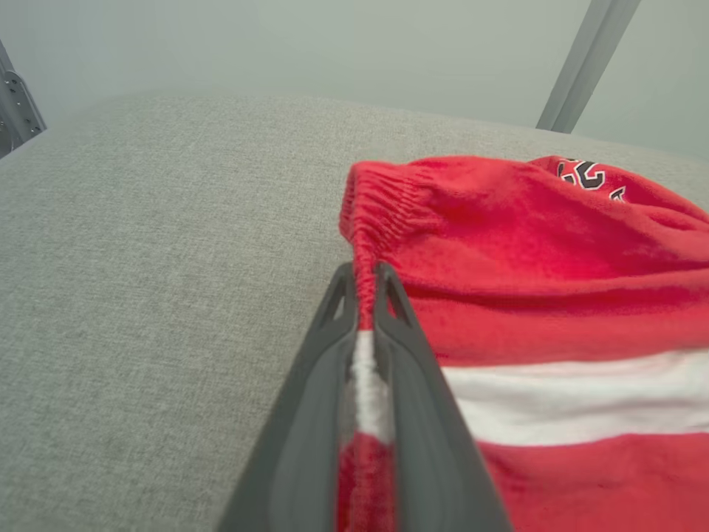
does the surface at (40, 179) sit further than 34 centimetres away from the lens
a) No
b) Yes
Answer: a
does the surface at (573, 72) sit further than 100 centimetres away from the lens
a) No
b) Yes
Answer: a
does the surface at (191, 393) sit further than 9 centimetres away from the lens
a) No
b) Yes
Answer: b
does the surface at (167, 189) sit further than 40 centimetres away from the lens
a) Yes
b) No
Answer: b
